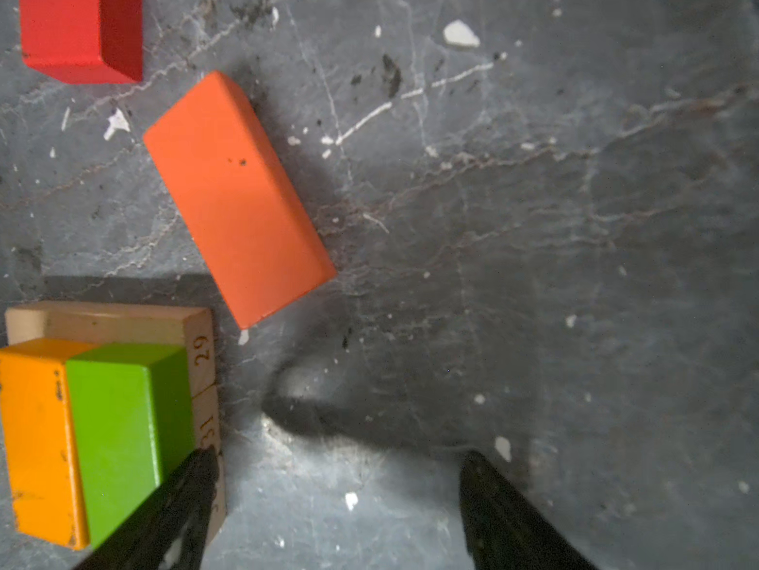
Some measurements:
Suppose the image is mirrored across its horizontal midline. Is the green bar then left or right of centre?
left
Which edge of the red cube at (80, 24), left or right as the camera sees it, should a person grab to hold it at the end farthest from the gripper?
left
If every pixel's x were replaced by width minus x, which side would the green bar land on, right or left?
right
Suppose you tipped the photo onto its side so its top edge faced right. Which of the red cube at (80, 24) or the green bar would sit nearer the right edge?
the red cube
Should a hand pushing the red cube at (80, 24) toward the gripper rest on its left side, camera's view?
yes
